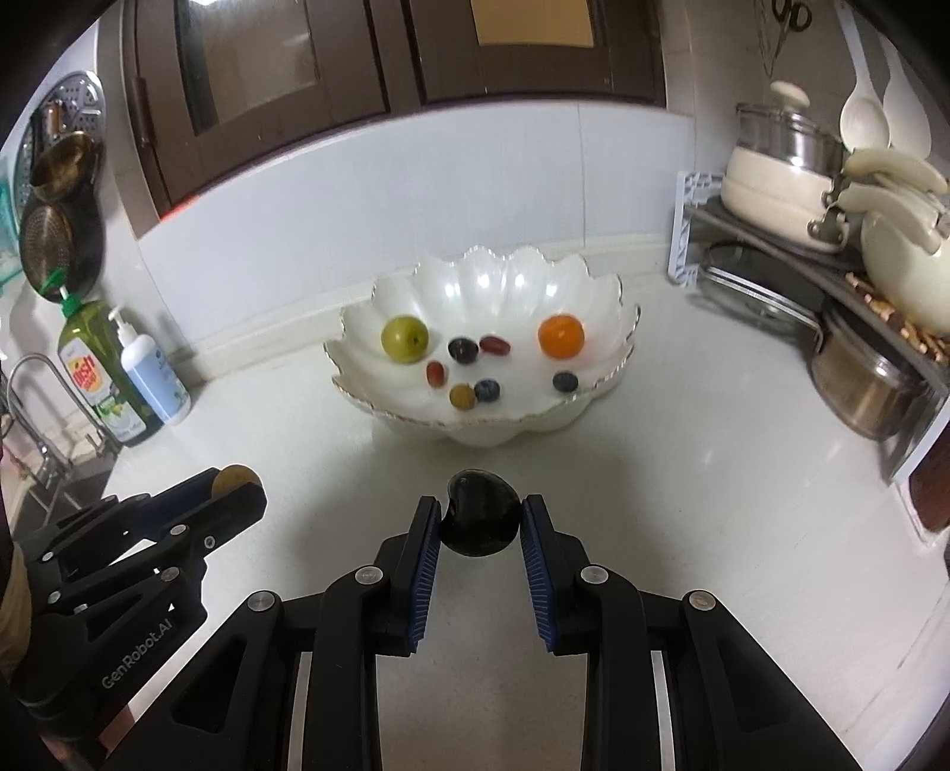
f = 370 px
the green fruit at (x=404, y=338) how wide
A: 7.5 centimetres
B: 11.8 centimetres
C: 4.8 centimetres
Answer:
C
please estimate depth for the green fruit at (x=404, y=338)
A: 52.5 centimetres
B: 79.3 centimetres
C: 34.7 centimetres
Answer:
C
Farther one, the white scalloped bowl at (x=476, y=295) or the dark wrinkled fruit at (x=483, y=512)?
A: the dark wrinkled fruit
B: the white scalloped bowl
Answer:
B
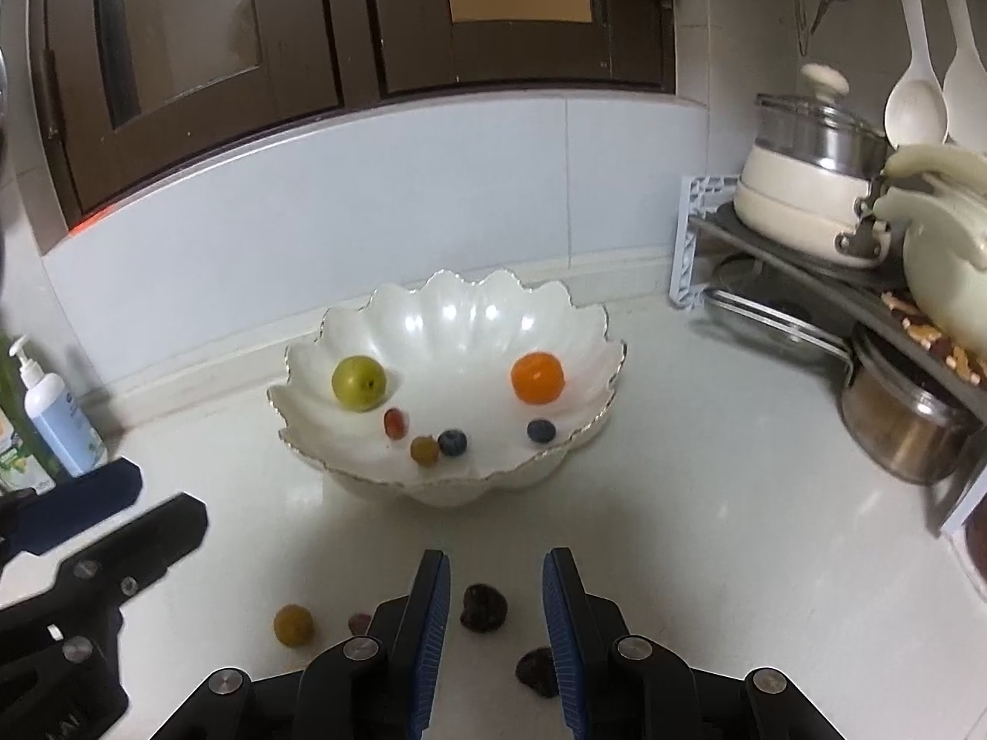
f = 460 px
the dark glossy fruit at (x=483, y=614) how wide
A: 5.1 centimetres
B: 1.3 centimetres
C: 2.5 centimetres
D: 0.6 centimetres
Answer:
C
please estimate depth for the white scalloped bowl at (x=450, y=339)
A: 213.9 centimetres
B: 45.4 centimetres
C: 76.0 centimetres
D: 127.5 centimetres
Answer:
B
